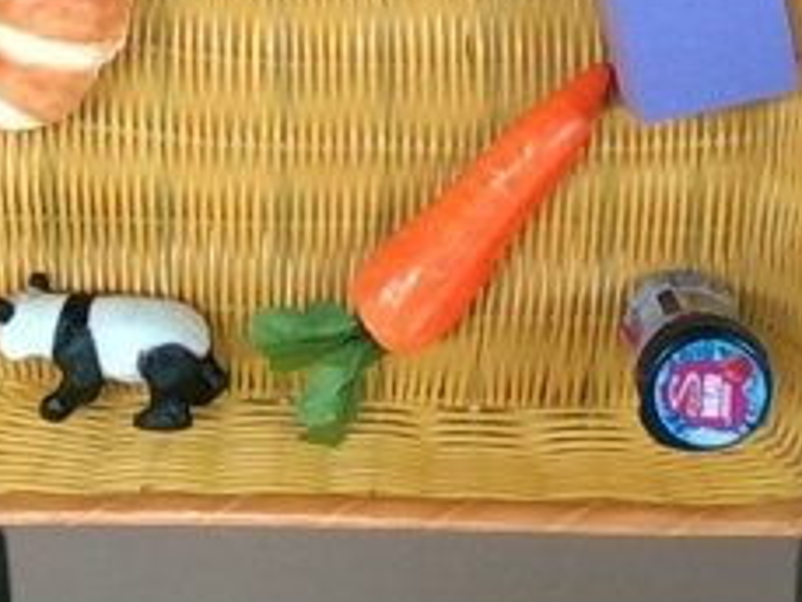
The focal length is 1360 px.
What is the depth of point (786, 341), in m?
0.551
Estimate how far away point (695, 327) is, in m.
0.495
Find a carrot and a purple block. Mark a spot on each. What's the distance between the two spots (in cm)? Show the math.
Carrot: at (418, 285), depth ≈ 52.7 cm
Purple block: at (698, 29), depth ≈ 49.7 cm
Offset across the image ≈ 14.2 cm
Depth offset = 52.7 - 49.7 = 3.0 cm
Distance = √(offset across the image² + depth offset²) = √(14.2² + 3.0²) = 14.5 cm
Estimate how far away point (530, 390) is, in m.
0.575
